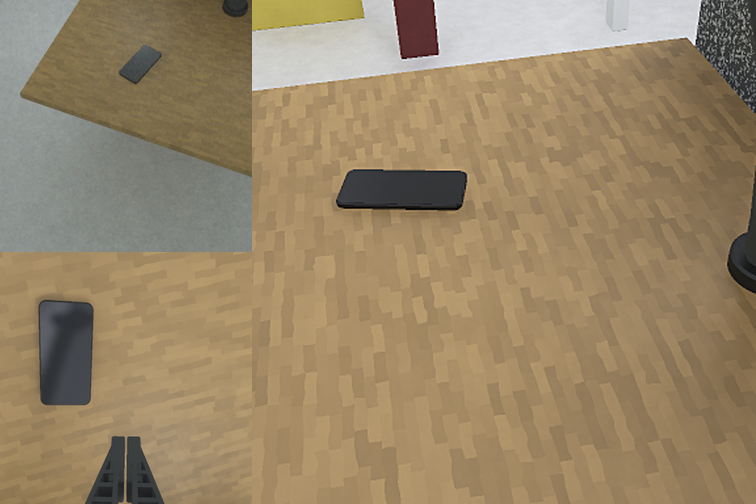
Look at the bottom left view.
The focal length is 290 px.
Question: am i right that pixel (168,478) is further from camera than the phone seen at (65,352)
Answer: yes

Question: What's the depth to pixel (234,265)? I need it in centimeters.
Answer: about 42.5 cm

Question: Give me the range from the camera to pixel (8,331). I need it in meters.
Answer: about 0.403 m

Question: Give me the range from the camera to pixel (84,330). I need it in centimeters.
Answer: about 41.1 cm

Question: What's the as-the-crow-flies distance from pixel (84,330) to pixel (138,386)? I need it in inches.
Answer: about 4.7 in

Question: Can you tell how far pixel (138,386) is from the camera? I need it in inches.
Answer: about 18.1 in

